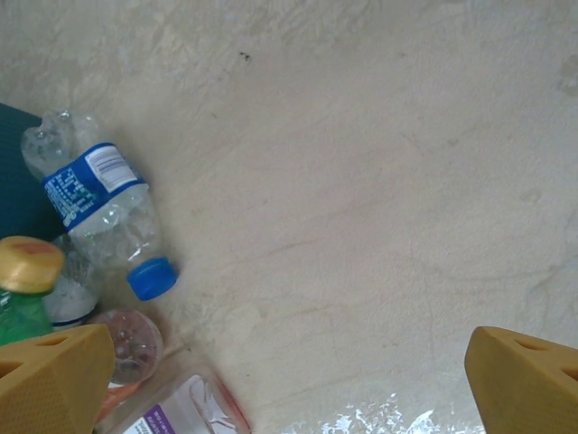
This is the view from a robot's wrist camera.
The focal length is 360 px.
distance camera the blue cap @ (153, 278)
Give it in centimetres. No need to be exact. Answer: Roughly 25cm
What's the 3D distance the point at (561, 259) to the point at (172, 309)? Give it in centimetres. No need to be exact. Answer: Roughly 25cm
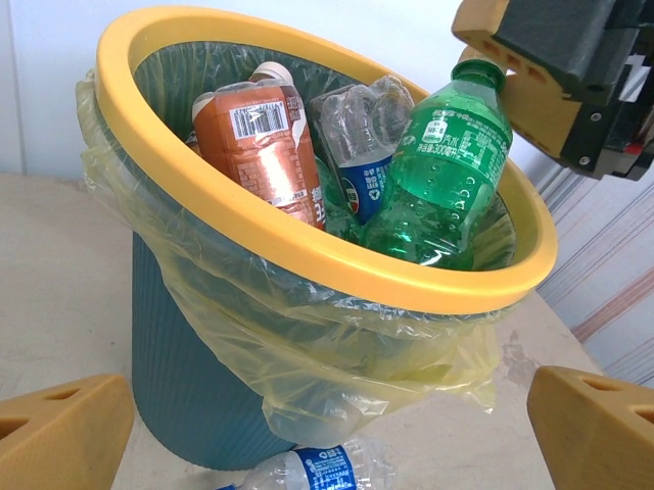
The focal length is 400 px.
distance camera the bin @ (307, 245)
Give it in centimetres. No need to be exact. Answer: Roughly 14cm
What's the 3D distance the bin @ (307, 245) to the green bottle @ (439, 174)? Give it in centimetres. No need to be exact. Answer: Roughly 10cm
